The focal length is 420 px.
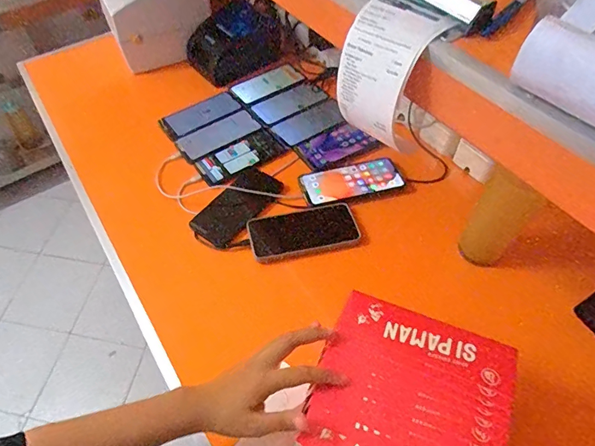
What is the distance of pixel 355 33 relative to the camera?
433mm

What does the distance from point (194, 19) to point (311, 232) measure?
1.938 feet

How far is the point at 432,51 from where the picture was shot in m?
0.390

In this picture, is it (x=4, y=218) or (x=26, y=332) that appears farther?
(x=4, y=218)

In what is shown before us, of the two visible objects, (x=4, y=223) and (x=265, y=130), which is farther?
(x=4, y=223)

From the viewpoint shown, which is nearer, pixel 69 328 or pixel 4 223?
pixel 69 328

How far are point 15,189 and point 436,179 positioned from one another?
6.301 ft

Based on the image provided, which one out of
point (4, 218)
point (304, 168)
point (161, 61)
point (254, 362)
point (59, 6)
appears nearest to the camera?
point (254, 362)

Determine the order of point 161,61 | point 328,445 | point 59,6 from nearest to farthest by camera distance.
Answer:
point 328,445, point 161,61, point 59,6

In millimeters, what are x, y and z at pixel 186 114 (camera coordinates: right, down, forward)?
(-226, -221, 843)

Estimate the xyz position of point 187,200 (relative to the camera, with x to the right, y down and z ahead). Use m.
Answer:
(-0.189, -0.040, 0.708)

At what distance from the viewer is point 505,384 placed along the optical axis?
43.3 cm

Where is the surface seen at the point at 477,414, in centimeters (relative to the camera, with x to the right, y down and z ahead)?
(17.0, 18.3, 41.5)

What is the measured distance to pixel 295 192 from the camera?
71.8cm

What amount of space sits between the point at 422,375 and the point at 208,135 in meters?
0.575

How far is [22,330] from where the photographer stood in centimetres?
143.9

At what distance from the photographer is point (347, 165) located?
29.84 inches

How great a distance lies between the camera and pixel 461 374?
43.8 centimetres

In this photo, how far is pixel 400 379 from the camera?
432mm

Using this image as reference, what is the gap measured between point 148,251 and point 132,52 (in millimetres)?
498

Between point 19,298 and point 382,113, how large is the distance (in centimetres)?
162.2

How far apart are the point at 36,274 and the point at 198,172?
1199 mm

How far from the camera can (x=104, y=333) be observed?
144.3cm
